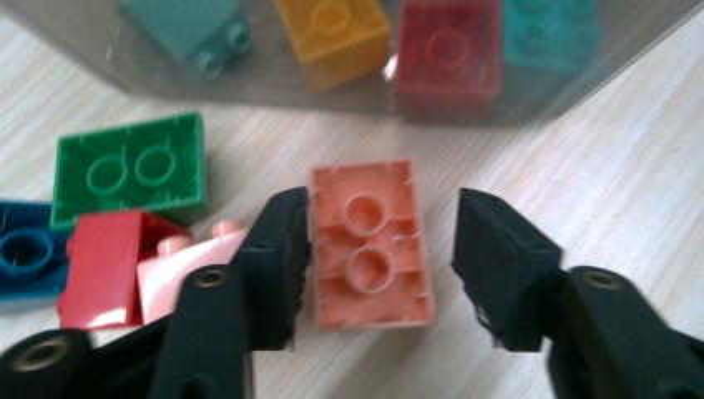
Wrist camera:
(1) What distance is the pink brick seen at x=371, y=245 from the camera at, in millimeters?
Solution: 93
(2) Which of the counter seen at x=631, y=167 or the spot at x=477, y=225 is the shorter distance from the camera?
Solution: spot at x=477, y=225
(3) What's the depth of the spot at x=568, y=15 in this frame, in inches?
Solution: 3.2
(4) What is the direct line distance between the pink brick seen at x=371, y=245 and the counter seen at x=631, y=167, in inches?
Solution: 4.1
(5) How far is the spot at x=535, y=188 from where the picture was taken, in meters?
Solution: 0.128
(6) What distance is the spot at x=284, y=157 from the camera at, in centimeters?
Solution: 13.8
